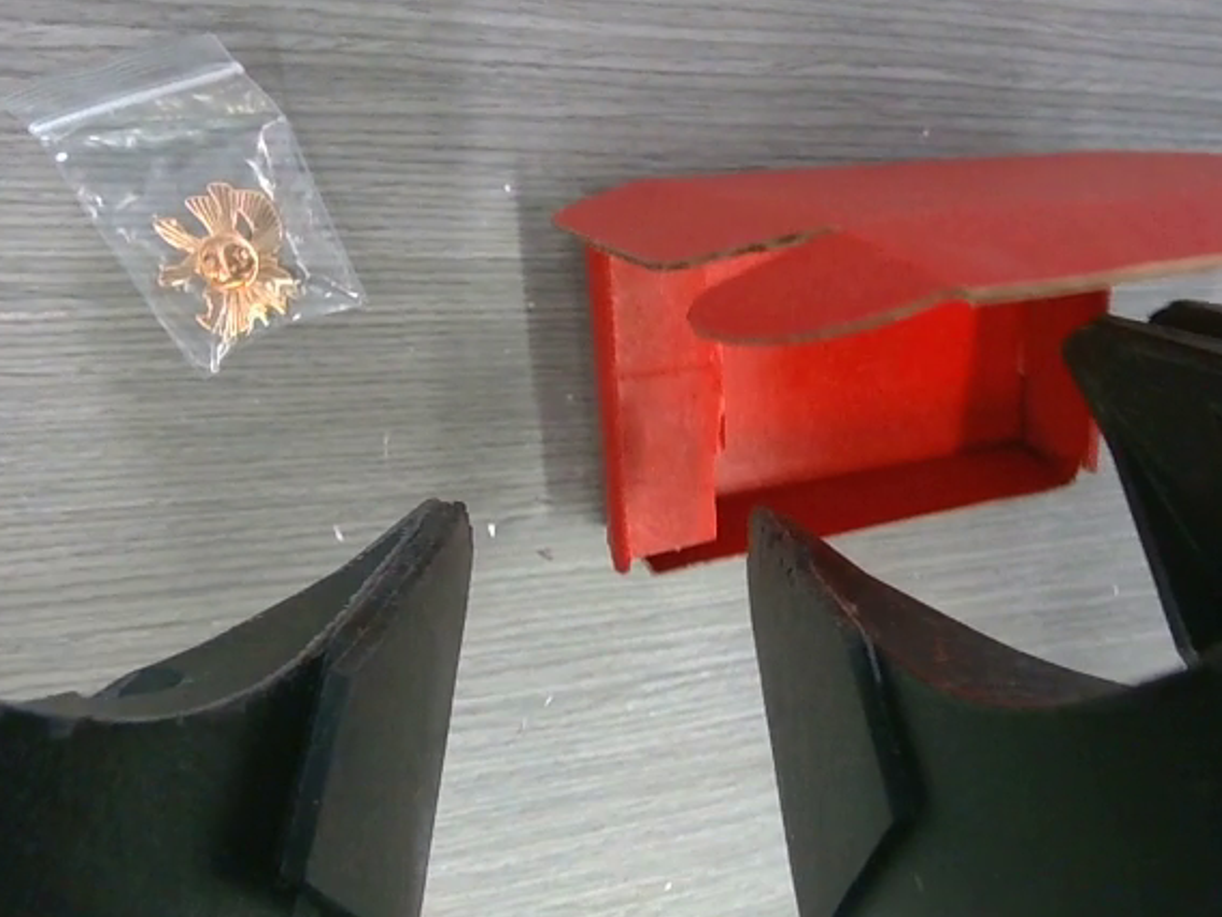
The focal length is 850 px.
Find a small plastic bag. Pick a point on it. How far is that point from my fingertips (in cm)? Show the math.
Where the fingertips would meet: at (606, 532), depth ≈ 14.9 cm
Small plastic bag: at (177, 153), depth ≈ 16.2 cm
Forward = object depth − fingertip depth = 16.2 − 14.9 = 1.3 cm
Right of the fingertips ≈ -8.4 cm
Down from the fingertips ≈ -7.1 cm
Total distance = √(forward² + right² + down²) = √(1.3² + (-8.4)² + (-7.1)²) = 11.1 cm
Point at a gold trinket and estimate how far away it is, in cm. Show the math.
Pixel: (233, 257)
Edge pixels: (190, 198), (262, 321)
Size in the image = √((262 − 190)² + (321 − 198)²) = 143 px
Actual size ≈ 2.7 cm
Distance = focal length × actual size / size in the image = 850 × 2.7 / 143 = 16.0 cm
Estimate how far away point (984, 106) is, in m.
0.214
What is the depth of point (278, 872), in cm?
6.8
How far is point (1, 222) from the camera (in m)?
0.157
